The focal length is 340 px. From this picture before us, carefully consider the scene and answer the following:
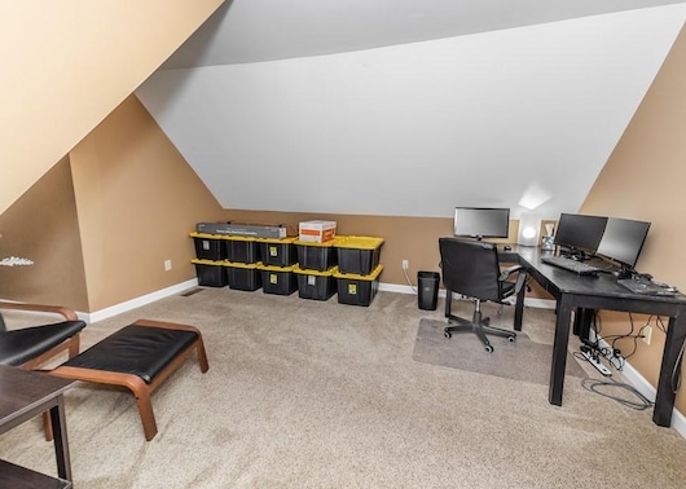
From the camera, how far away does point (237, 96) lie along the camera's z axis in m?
3.25

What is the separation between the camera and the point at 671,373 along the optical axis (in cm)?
191

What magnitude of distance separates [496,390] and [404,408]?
68 centimetres

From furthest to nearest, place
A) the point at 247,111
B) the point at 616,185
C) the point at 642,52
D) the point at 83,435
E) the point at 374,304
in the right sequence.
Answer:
1. the point at 374,304
2. the point at 247,111
3. the point at 616,185
4. the point at 642,52
5. the point at 83,435

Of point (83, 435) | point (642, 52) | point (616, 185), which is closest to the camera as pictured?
point (83, 435)

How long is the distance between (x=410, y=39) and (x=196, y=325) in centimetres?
312

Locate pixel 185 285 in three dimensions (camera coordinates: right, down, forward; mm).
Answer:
(-2051, 532, 4479)

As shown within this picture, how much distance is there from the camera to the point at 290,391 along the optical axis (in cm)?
229

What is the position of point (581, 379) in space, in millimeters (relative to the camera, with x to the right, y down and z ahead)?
(1689, 957, 2410)

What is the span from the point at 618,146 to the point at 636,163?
0.36 m

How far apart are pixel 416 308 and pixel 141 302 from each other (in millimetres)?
3056

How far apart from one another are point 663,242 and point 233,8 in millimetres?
3097

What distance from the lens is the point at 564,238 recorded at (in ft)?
10.4

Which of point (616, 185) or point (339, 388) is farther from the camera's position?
point (616, 185)

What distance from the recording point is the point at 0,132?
106 cm

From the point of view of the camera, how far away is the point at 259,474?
1.62 meters

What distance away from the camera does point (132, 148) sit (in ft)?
11.8

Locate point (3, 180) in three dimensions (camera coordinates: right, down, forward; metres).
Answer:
(-1.10, -0.21, 1.11)

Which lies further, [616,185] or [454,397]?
[616,185]

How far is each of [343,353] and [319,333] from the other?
0.46m

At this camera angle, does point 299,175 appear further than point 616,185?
Yes

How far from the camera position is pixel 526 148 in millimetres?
3060

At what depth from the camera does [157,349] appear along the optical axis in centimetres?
208
